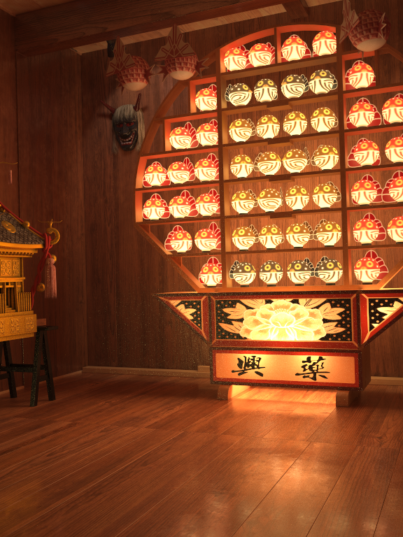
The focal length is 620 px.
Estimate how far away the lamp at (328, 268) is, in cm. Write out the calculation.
Edges: (317, 262), (339, 278)
Physical size: about 15.8 cm
Size in pixels = sqrt((339 - 317)^2 + (278 - 262)^2) = 27 px
Depth = focal length * physical size / size in pixels = 620 * 15.8 / 27 = 362.8 cm
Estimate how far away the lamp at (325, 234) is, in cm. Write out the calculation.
Edges: (316, 225), (340, 238)
Physical size: about 15.8 cm
Size in pixels = sqrt((340 - 316)^2 + (238 - 225)^2) = 27 px
Depth = focal length * physical size / size in pixels = 620 * 15.8 / 27 = 362.8 cm
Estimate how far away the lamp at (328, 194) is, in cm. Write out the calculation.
Edges: (314, 202), (337, 187)
Physical size: about 15.9 cm
Size in pixels = sqrt((337 - 314)^2 + (202 - 187)^2) = 27 px
Depth = focal length * physical size / size in pixels = 620 * 15.9 / 27 = 365.1 cm
